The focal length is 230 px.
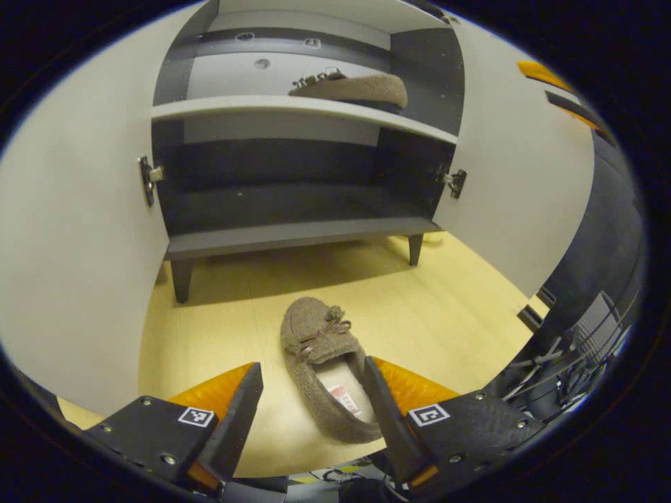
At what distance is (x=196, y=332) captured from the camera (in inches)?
10.45

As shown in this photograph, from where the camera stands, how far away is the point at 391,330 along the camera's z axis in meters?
0.319

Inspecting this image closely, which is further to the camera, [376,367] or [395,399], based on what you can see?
[376,367]

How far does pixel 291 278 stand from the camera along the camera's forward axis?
39.9 cm

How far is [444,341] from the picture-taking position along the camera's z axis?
306mm

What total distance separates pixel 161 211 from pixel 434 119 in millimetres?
505

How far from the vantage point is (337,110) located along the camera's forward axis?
21.5 cm

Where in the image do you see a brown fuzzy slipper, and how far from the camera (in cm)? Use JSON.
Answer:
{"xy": [312, 335], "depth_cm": 22.1}

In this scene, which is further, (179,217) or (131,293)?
(179,217)

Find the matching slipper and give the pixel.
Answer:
(354,89)

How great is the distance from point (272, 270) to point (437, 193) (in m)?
0.367

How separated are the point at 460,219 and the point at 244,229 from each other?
0.366 m

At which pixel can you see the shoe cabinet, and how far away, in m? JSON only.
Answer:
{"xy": [291, 234], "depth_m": 0.307}

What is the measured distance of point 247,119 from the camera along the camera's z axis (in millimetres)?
357

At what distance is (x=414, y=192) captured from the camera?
448 mm

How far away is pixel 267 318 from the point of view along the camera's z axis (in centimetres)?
31.4

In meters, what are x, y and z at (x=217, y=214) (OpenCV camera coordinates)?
(-0.194, -0.072, 0.329)

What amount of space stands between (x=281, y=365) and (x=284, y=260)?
243mm

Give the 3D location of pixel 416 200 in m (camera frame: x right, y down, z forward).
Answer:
(0.177, -0.123, 0.450)

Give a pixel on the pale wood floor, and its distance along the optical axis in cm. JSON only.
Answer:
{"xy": [438, 328], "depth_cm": 32.8}

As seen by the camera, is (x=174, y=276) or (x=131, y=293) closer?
(x=131, y=293)
